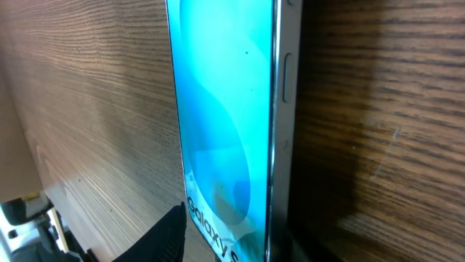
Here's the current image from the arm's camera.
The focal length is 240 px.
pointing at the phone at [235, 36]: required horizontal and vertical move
Move the gripper 0.2 cm right and 6.7 cm up.
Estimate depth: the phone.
It's roughly 6.8 cm from the lens.
